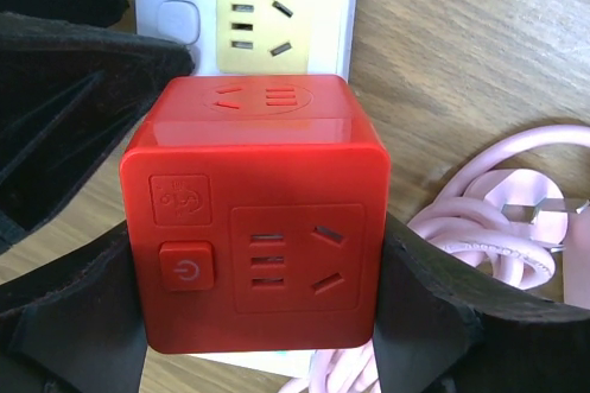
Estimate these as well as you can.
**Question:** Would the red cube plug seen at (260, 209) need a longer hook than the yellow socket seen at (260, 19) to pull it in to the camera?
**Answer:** No

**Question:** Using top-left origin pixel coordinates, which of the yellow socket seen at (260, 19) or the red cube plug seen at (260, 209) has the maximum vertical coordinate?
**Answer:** The red cube plug

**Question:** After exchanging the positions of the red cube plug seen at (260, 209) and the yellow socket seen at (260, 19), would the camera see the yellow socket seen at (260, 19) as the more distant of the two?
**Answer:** No

